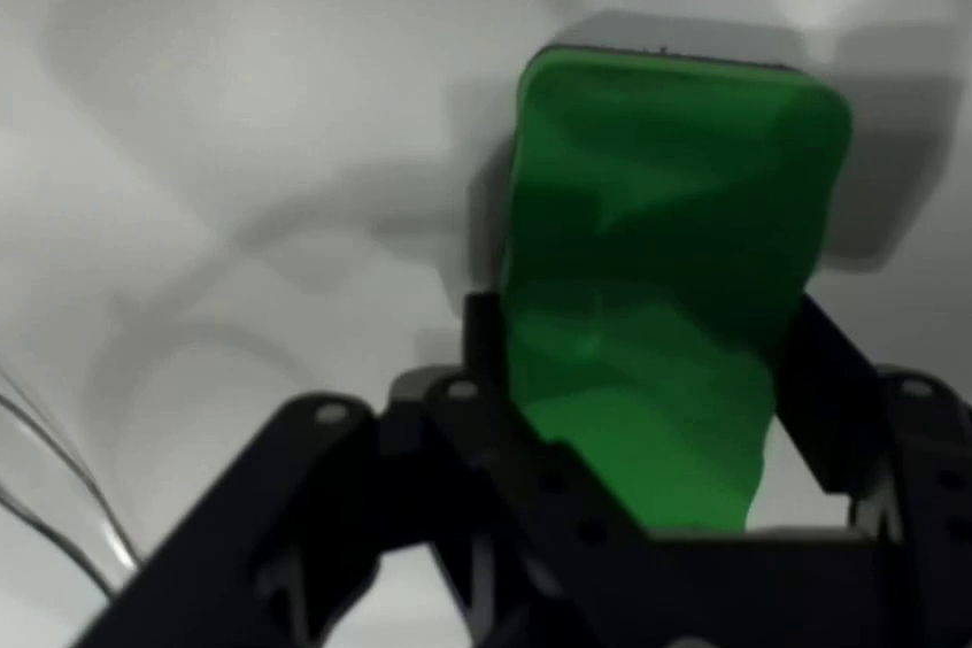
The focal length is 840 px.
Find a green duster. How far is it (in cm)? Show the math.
Pixel: (666, 201)
Endpoints: (501, 272), (796, 307)
Size in the image = √((796 - 501)² + (307 - 272)²) = 297 px
Real size ≈ 5.3 cm
Depth = focal length × real size / size in the image = 840 × 5.3 / 297 = 15.0 cm
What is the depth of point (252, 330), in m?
0.187
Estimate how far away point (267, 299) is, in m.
0.183
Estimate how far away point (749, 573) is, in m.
0.090
